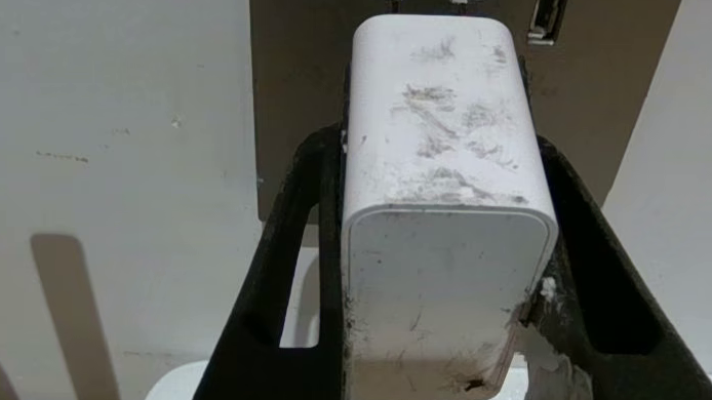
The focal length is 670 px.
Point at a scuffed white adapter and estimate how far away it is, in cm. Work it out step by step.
Pixel: (440, 210)
Edge pixels: (343, 209), (553, 209)
Size in the image = 553 - 343 = 210 px
Physical size ≈ 2.8 cm
Distance from the camera = focal length × physical size / size in the image = 670 × 2.8 / 210 = 8.9 cm
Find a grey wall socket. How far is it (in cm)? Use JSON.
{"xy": [307, 6], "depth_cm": 13.1}
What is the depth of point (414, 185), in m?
0.09
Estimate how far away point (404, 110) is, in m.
0.10
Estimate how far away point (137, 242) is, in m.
0.18
